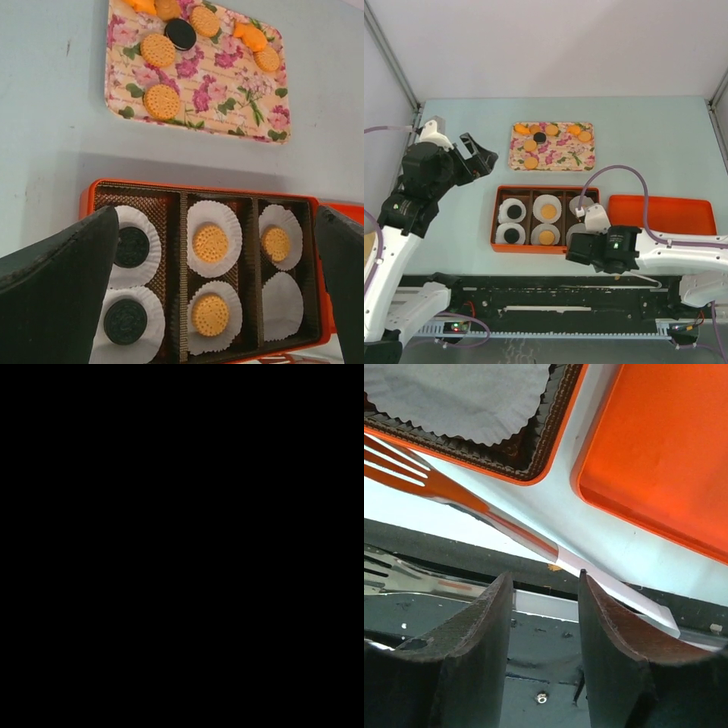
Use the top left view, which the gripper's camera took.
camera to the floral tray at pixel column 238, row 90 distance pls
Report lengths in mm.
539 mm
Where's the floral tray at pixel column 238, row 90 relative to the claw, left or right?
right
